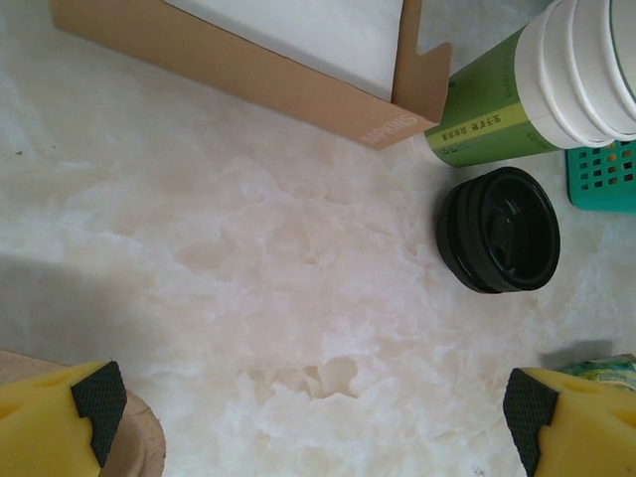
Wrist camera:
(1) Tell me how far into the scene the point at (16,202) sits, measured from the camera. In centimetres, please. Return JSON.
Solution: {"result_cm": 18.1}
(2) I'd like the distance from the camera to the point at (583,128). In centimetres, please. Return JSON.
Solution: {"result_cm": 19.7}
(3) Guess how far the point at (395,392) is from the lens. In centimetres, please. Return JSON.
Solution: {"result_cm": 27.6}
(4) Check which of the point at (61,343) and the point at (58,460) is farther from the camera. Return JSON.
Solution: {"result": "point at (61,343)"}
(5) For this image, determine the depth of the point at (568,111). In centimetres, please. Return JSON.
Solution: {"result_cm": 19.5}
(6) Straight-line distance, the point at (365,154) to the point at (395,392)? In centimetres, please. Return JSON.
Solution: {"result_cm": 16.9}
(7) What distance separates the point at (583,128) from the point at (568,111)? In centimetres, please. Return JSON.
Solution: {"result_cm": 1.2}
